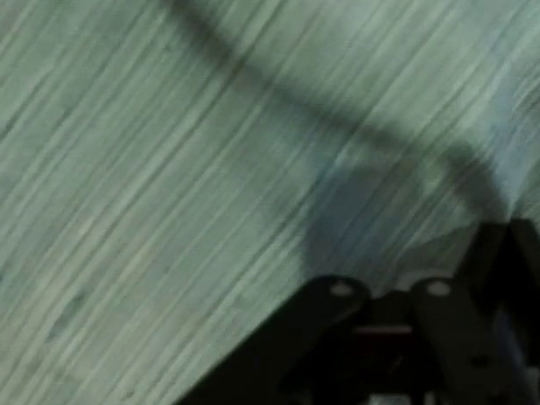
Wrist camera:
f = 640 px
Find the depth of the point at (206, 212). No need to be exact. 16 cm
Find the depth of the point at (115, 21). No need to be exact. 16 cm
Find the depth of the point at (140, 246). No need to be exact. 17 cm
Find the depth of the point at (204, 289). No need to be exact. 16 cm
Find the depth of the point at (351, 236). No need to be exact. 16 cm
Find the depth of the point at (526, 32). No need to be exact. 14 cm
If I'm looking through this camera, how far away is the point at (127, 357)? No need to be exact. 17 cm
